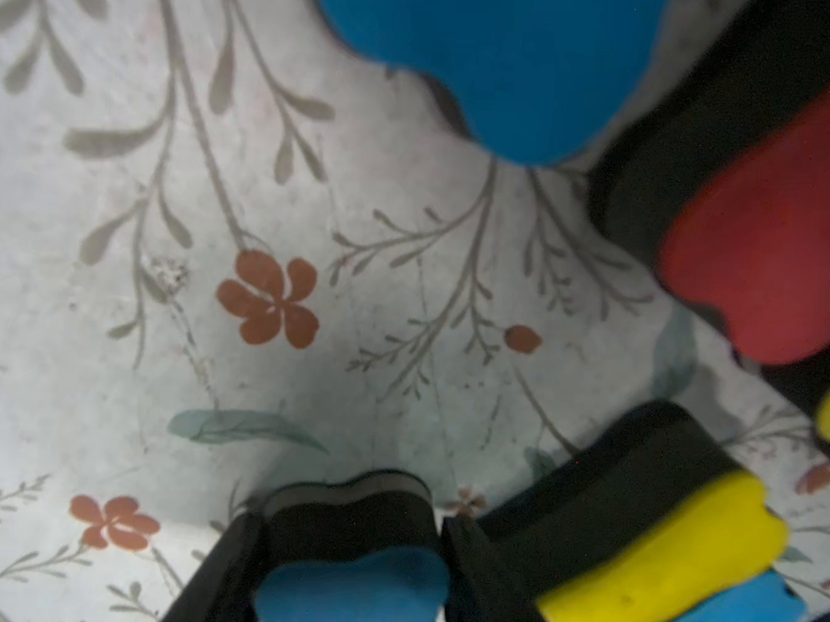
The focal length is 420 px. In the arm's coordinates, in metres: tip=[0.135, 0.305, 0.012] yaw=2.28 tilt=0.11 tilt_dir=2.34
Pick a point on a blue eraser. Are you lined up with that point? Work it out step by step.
Blue eraser: at (351, 604)
Where the gripper would land: (359, 535)
Offset right in the image ≈ -0.004 m
Offset up in the image ≈ 0.000 m
Image right, in the arm's axes = (cos(yaw), sin(yaw)) = (cos(2.28), sin(2.28)) = (-0.651, 0.759)
Image up, in the arm's axes = (-sin(yaw), cos(yaw)) = (-0.759, -0.651)
Move = offset right * image right + offset up * image up = -0.004 * (-0.651, 0.759) + 0.000 * (-0.759, -0.651) = (0.003, -0.003) m
New position = tip + move = (0.135, 0.305) + (0.003, -0.003) = (0.138, 0.302) m
Distance to move = sqrt(0.003^2 + (-0.003)^2) = 0.004 m
Lined up (within 0.02 m)? 0.004 < 0.02, so yes
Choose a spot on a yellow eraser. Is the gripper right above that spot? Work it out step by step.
Yellow eraser: at (662, 563)
Where the gripper would land: (359, 535)
Offset right in the image ≈ 0.061 m
Offset up in the image ≈ 0.004 m
Image right, in the arm's axes = (cos(yaw), sin(yaw)) = (cos(2.28), sin(2.28)) = (-0.651, 0.759)
Image up, in the arm's axes = (-sin(yaw), cos(yaw)) = (-0.759, -0.651)
Move = offset right * image right + offset up * image up = 0.061 * (-0.651, 0.759) + 0.004 * (-0.759, -0.651) = (-0.043, 0.044) m
New position = tip + move = (0.135, 0.305) + (-0.043, 0.044) = (0.092, 0.349) m
Distance to move = sqrt((-0.043)^2 + 0.044^2) = 0.062 m
Lined up (within 0.02 m)? 0.062 >= 0.02, so no
